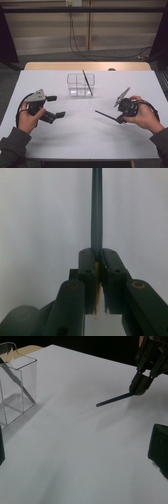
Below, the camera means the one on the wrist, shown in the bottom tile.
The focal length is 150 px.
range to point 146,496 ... 0.20 m.
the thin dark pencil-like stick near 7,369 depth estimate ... 0.18 m.
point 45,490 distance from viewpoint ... 0.17 m.
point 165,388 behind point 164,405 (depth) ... 0.08 m.
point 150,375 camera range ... 0.30 m.
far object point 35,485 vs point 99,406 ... Point 99,406.
